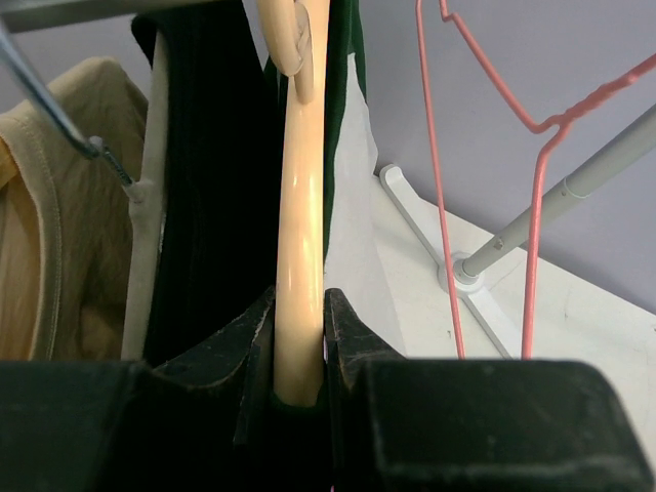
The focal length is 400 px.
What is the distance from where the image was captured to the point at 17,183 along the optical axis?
20.6 centimetres

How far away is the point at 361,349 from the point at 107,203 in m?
0.257

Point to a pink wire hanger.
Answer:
(437, 169)

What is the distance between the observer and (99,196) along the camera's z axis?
0.890 ft

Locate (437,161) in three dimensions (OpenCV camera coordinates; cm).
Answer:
(15.7, -11.8, 53.8)

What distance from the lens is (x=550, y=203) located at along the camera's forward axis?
0.345 metres

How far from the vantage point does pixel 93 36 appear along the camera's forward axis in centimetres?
45.3

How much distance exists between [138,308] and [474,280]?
0.482 m

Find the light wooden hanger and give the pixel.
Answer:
(299, 236)

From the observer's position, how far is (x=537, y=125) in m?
0.425

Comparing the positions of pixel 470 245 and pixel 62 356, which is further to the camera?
pixel 470 245

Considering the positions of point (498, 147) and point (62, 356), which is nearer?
point (62, 356)

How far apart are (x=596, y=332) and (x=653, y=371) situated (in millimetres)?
87

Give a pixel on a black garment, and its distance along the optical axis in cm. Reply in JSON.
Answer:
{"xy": [206, 174], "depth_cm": 15.2}

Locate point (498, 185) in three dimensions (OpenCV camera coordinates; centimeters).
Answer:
(23.7, -8.6, 53.3)

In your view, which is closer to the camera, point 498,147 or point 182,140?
point 182,140

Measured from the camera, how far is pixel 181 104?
13.7 centimetres

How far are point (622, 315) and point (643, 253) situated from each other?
10.9cm

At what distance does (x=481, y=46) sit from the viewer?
39.1 centimetres

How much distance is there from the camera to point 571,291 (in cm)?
57.4
